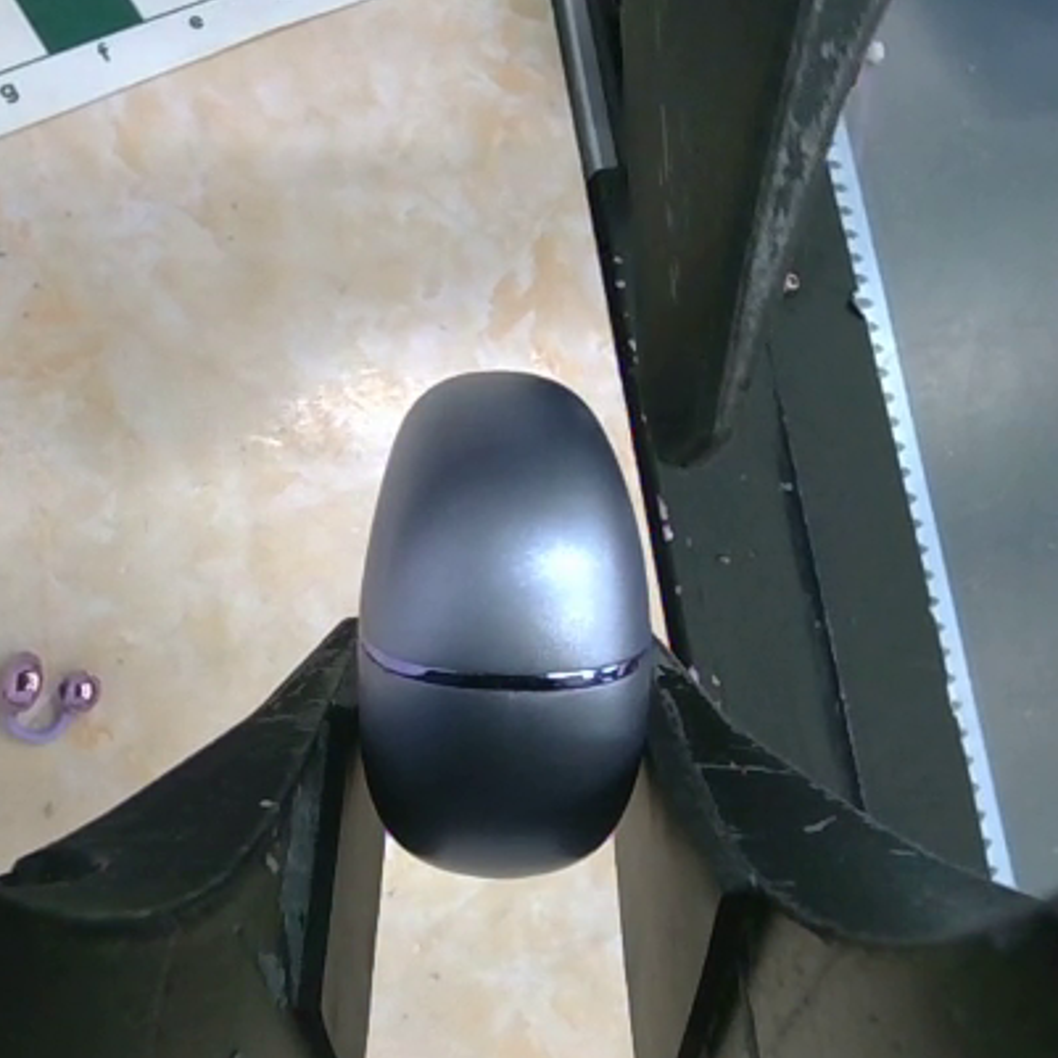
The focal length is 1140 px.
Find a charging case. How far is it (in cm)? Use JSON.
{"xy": [510, 631], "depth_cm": 9.8}
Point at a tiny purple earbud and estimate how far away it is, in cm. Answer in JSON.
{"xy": [43, 695], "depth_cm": 35.1}
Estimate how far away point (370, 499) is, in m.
0.402
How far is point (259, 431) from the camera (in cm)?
39.3
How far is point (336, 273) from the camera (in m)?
0.416
